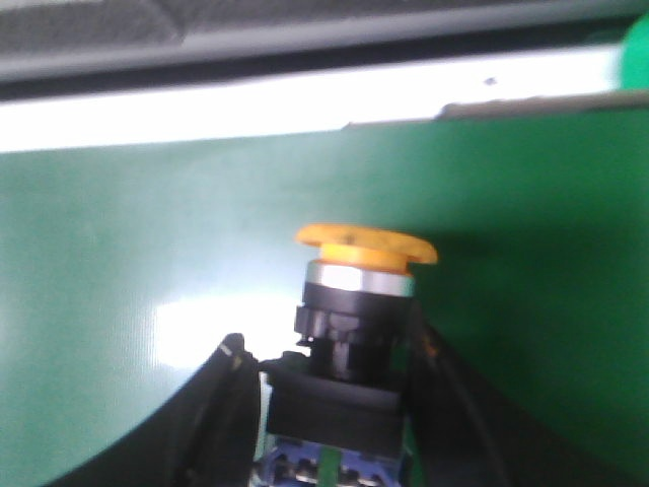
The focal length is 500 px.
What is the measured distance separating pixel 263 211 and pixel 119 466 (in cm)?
12.1

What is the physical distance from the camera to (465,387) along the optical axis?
0.085 metres

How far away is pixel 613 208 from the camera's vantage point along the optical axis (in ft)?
0.538

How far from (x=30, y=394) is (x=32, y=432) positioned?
0.046ft

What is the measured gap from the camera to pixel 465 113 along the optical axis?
0.175 m

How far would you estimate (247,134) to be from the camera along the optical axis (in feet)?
0.607

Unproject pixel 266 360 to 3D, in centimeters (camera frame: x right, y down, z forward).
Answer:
(-1.2, 2.9, 11.2)

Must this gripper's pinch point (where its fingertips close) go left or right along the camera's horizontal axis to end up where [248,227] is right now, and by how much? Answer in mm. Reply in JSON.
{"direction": "left", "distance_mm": 29}

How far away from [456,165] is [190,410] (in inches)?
4.95

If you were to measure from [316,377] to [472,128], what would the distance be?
0.357 ft

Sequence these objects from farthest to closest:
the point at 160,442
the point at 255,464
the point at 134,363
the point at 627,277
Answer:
the point at 134,363
the point at 627,277
the point at 255,464
the point at 160,442

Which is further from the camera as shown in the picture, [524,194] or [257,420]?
[524,194]

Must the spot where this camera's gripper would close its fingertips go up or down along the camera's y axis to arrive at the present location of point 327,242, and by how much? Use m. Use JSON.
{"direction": "up", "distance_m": 0.029}

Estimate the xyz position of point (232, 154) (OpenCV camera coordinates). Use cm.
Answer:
(-3.3, -2.8, 18.5)

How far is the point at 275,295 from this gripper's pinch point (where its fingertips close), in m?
0.064

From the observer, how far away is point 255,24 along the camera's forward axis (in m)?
0.202

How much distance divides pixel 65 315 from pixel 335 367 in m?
0.125

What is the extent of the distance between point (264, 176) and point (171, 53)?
8.2cm

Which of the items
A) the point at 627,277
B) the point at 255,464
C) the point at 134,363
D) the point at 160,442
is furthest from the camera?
the point at 134,363

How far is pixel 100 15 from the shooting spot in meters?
0.189

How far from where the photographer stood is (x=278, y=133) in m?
0.183

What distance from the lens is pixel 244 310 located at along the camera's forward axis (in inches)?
6.99

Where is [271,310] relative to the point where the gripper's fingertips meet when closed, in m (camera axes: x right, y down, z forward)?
(-0.021, -0.004, 0.060)

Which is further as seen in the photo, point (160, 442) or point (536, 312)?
point (536, 312)

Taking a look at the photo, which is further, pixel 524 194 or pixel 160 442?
pixel 524 194

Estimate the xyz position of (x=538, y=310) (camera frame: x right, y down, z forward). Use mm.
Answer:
(71, 26, 164)

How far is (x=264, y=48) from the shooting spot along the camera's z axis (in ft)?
0.718
